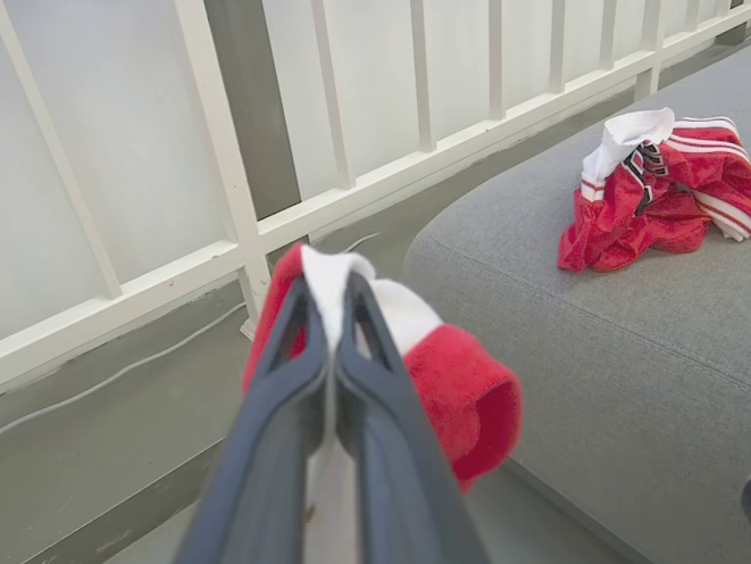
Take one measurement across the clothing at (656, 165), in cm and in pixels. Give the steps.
Real size: about 12.9 cm
Opposite edges: (645, 112), (675, 252)
Apparent size = sqrt((675 - 645)^2 + (252 - 112)^2) = 143 px
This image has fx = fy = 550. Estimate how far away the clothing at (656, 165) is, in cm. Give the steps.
Distance from the camera = focal length * real size / apparent size = 550 * 12.9 / 143 = 49.6 cm
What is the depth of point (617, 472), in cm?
48.5
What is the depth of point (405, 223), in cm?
115.7
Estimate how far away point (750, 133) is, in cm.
61.6
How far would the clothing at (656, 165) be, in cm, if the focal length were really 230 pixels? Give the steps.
Distance from the camera = focal length * real size / apparent size = 230 * 12.9 / 143 = 20.7 cm
